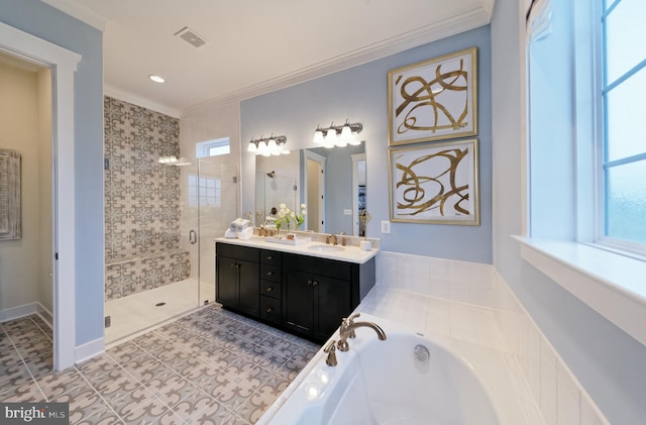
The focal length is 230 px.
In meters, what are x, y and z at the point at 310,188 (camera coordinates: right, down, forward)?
(-0.14, -0.28, 2.62)

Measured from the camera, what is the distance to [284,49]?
2236 mm

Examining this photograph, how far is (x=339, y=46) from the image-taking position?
7.15 feet

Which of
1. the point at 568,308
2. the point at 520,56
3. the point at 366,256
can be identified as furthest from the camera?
the point at 366,256

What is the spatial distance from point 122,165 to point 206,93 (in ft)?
5.09

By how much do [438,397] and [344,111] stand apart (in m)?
2.41

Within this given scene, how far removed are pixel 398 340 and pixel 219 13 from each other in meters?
2.74

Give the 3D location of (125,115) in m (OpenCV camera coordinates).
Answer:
(-2.77, -1.36, 3.20)

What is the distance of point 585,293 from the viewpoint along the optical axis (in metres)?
0.52

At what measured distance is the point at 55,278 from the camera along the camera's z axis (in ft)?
5.57

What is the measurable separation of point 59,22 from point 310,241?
8.80 ft

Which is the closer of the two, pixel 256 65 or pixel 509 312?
pixel 509 312

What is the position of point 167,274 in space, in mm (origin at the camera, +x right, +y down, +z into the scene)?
(-2389, 943, 3492)

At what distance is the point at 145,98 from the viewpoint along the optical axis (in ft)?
10.8

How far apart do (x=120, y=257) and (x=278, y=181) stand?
8.27ft

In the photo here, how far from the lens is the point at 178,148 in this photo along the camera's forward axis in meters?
3.83

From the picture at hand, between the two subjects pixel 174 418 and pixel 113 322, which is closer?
pixel 174 418

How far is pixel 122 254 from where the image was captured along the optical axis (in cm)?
322

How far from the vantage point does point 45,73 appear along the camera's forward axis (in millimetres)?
2254

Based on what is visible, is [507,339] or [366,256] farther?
[366,256]

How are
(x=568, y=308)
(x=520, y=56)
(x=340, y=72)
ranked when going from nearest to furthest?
(x=568, y=308) < (x=520, y=56) < (x=340, y=72)

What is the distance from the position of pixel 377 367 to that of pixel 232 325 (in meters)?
1.64

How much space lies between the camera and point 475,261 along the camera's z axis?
1.84 m
